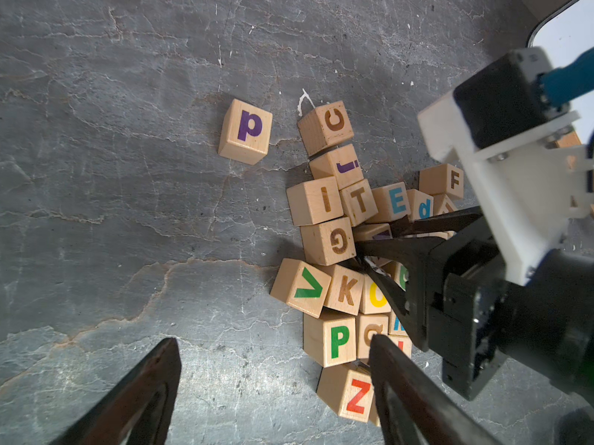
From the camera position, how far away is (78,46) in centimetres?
14.1

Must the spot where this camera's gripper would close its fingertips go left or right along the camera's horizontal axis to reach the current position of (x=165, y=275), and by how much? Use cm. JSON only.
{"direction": "left", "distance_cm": 7.9}

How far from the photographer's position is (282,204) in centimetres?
20.6

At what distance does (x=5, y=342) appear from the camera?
12.1 cm

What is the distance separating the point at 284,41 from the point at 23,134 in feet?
0.657

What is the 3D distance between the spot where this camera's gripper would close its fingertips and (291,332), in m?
0.112

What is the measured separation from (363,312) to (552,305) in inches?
4.27

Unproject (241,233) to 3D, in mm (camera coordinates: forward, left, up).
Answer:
(187, 44, -8)

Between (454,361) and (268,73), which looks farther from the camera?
(268,73)

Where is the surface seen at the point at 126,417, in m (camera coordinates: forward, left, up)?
(0.065, 0.046, -0.049)

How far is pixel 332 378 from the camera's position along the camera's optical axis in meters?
0.201

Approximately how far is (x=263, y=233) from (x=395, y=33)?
27.1cm

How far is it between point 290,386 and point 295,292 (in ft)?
0.263

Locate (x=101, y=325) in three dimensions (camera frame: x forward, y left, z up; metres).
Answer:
(0.142, 0.119, -0.058)

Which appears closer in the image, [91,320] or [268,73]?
[91,320]

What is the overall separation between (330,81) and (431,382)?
238mm

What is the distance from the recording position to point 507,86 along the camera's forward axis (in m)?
0.109

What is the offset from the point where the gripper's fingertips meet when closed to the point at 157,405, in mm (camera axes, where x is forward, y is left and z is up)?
(-15, 38, -11)

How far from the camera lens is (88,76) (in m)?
0.143

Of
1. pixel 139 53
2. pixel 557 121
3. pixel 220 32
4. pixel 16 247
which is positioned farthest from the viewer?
pixel 220 32

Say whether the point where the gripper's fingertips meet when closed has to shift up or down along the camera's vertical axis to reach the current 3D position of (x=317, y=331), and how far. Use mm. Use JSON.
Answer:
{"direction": "down", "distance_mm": 28}

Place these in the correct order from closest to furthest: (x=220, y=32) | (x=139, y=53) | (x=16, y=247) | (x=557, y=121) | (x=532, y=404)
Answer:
(x=557, y=121) → (x=16, y=247) → (x=139, y=53) → (x=220, y=32) → (x=532, y=404)

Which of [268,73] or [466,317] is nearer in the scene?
[466,317]

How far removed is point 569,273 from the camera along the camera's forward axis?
0.118 meters

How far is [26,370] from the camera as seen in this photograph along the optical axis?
12.4cm

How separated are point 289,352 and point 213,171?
0.475 feet

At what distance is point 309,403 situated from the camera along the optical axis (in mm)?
207
